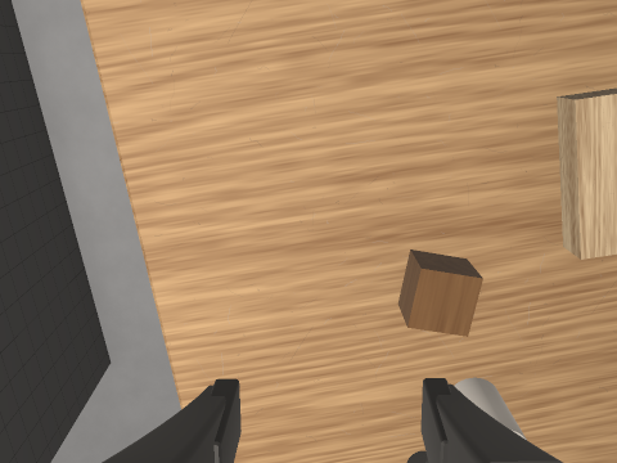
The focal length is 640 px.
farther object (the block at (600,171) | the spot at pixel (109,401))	spot at pixel (109,401)
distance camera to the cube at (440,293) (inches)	14
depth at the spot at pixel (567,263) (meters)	0.40
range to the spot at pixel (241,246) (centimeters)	39
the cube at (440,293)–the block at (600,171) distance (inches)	4
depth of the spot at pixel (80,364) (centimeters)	111
